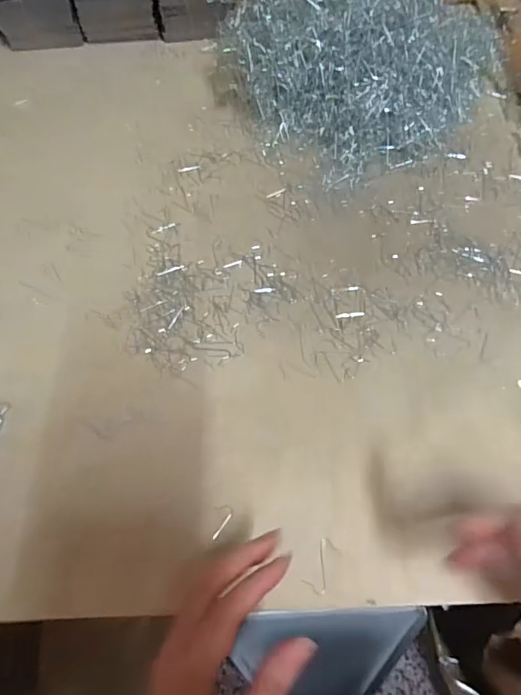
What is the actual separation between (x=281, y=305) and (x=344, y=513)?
7.48 inches

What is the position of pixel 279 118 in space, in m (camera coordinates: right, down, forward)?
(0.023, -0.269, 0.550)

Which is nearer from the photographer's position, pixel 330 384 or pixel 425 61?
pixel 330 384

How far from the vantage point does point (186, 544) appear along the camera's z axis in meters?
0.34

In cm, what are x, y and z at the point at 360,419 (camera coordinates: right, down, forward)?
(8.2, 5.8, 38.8)

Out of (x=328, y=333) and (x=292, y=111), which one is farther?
(x=292, y=111)

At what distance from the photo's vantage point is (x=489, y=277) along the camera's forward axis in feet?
1.50

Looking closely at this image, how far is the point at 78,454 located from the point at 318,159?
1.299 feet

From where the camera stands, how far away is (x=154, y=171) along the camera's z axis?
0.54 meters

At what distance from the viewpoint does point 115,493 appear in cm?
36.4

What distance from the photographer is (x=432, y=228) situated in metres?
0.49

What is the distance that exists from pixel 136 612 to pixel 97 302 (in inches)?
10.25

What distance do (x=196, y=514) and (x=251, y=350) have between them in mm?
142

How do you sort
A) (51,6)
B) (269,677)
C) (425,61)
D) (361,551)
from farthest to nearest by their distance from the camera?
1. (51,6)
2. (425,61)
3. (361,551)
4. (269,677)

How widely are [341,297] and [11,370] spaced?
0.980 ft

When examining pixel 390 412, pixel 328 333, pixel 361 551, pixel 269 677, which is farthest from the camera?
pixel 328 333

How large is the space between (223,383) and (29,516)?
0.17 m

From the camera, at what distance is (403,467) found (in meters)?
0.36

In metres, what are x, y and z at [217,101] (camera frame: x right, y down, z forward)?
(-0.054, -0.311, 0.595)

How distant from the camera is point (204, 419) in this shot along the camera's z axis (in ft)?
1.29

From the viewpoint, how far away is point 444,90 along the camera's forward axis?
540 millimetres

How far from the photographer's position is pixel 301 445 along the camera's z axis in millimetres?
378

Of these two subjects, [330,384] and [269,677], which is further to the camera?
[330,384]
